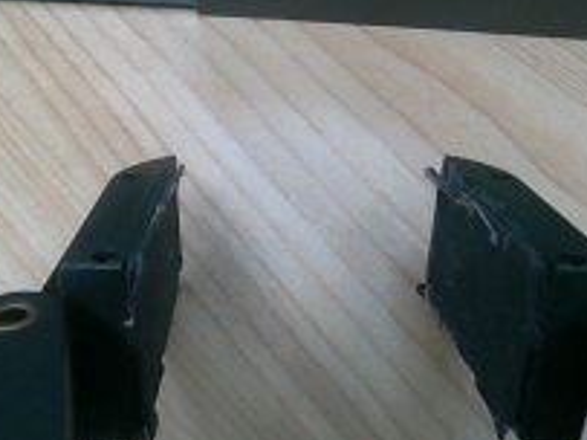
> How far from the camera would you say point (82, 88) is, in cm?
~13.0 cm
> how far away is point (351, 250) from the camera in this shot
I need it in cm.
~11.5 cm
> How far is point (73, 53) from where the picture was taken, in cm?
~13.5 cm
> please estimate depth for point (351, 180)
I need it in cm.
~12.2 cm
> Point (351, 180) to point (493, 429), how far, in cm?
~4.9 cm
